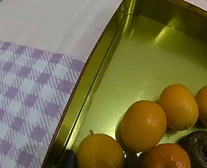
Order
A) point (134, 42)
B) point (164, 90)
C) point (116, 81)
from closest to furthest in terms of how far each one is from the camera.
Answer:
point (164, 90) < point (116, 81) < point (134, 42)

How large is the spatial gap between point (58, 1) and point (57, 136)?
209 millimetres

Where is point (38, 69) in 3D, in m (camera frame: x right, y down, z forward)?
(-0.069, -0.017, 0.172)

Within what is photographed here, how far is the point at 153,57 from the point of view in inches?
7.24

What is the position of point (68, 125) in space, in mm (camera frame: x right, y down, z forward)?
(-25, 29, 115)

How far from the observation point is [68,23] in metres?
0.205

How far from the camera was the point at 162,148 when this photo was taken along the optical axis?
0.115m

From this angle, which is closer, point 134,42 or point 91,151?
point 91,151

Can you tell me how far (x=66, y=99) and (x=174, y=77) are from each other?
0.115 metres

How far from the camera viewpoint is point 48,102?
155 millimetres

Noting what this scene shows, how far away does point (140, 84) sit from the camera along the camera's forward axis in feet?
0.550

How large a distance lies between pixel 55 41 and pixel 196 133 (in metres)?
0.176

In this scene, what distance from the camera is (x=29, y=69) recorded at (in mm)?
172

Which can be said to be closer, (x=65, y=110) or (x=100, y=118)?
(x=65, y=110)

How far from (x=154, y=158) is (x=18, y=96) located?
0.139 meters

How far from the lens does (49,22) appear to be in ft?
0.678

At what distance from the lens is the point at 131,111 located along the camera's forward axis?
12.5 cm
